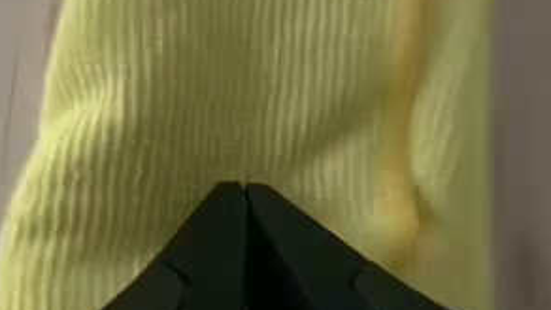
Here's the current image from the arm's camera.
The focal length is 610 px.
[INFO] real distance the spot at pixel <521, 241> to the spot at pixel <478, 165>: 0.9in
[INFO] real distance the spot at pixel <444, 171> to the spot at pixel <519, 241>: 1.1in
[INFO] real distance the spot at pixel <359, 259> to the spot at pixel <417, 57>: 2.1in
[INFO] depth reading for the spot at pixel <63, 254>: 4.1in
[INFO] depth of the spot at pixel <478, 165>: 4.8in
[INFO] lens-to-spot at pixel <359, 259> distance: 3.1in
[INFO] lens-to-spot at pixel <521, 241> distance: 5.2in
